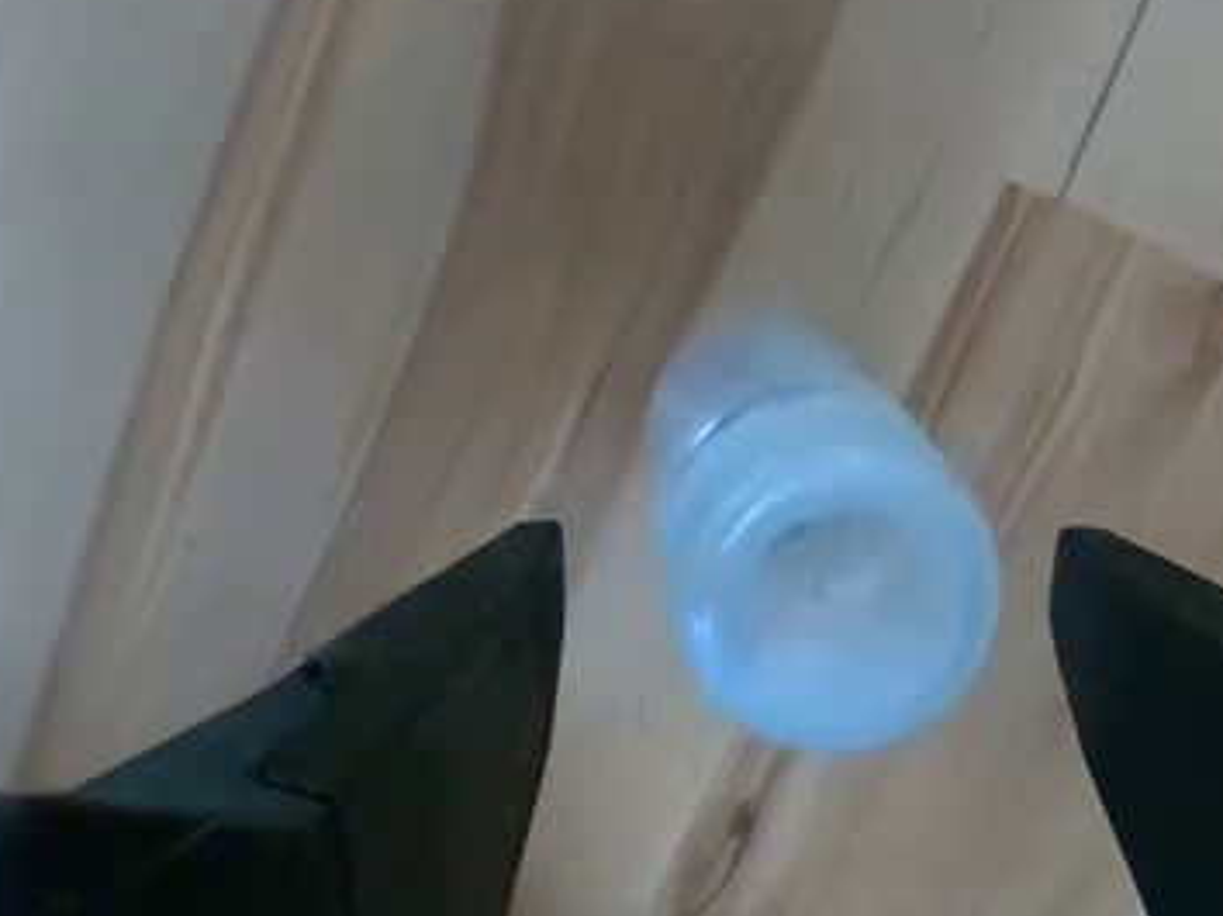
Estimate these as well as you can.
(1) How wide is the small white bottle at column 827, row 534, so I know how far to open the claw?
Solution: 3.2 cm
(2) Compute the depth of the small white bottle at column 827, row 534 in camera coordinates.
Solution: 10.9 cm
